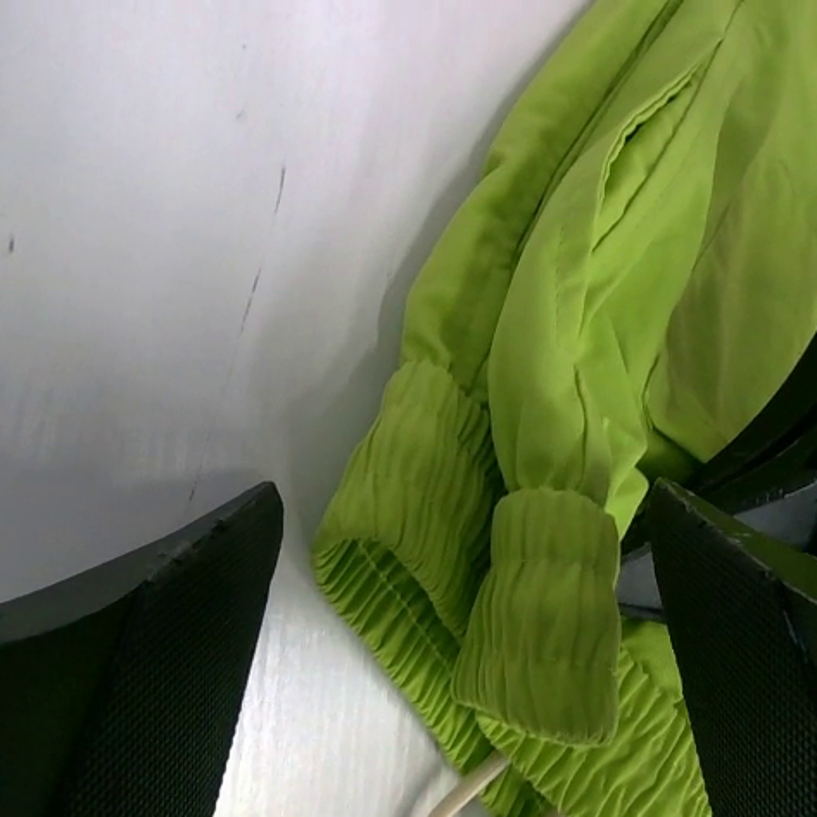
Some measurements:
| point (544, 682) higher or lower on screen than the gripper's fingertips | lower |
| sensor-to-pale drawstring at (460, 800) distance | 0.179 m |
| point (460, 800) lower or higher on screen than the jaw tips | lower |
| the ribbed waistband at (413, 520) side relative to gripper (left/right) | left |
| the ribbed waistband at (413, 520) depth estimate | 0.149 m |
